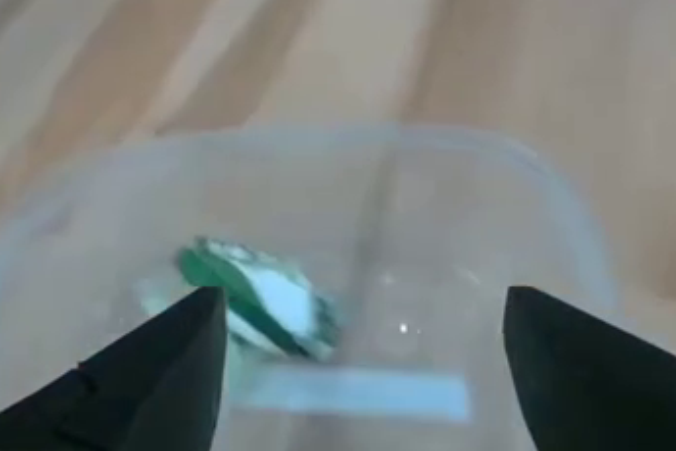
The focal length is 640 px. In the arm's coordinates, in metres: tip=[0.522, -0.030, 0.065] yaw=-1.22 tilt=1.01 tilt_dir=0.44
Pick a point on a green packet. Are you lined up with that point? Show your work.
Green packet: at (281, 316)
Going straight down, the gripper lands at: (397, 446)
Gap right in the image ≈ -0.028 m
Gap up in the image ≈ 0.033 m
Image right, in the arm's axes = (cos(yaw), sin(yaw)) = (cos(-1.22), sin(-1.22)) = (0.344, -0.939)
Image up, in the arm's axes = (-sin(yaw), cos(yaw)) = (0.939, 0.344)
Move = gap right * image right + gap up * image up = -0.028 * (0.344, -0.939) + 0.033 * (0.939, 0.344) = (0.021, 0.038) m
Goal = tip + move = (0.522, -0.030) + (0.021, 0.038) = (0.543, 0.008) m
Distance to move = sqrt(0.021^2 + 0.038^2) = 0.043 m
Lined up (within 0.02 m)? 0.043 >= 0.02, so no
